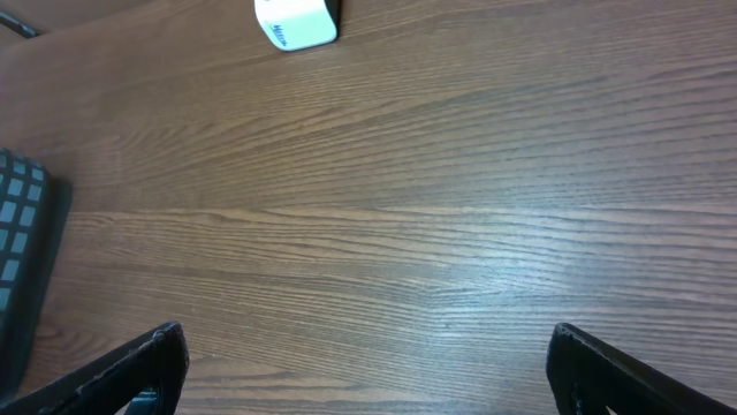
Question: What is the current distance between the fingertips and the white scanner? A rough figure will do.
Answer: 426 mm

